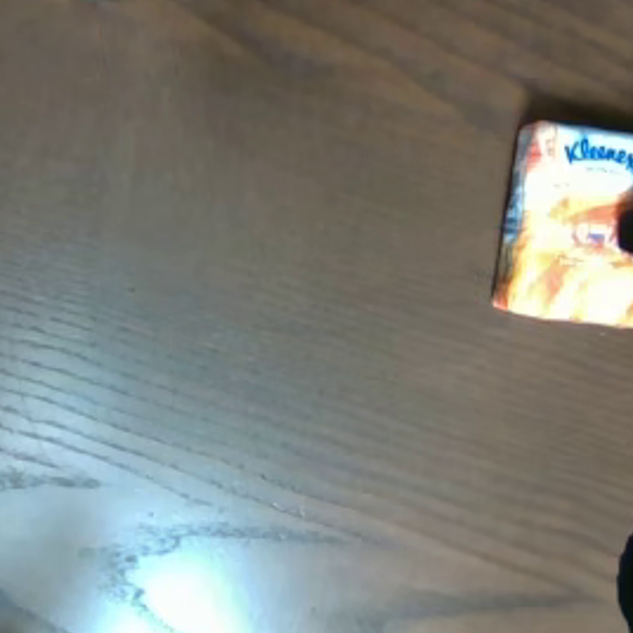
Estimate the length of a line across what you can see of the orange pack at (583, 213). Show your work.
True span ≈ 7.4 cm
Opposite edges: (566, 320), (597, 131)
Apparent span = √((597 - 566)² + (320 - 131)²) = 192 px
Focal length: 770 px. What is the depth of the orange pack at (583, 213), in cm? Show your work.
Distance = focal length × true span / apparent span = 770 × 7.4 / 192 = 29.7 cm
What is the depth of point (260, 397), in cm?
32.1
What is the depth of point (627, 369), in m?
0.333
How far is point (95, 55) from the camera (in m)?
0.298
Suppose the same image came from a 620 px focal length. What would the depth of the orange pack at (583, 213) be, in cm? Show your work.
Distance = focal length × true span / apparent span = 620 × 7.4 / 192 = 23.9 cm
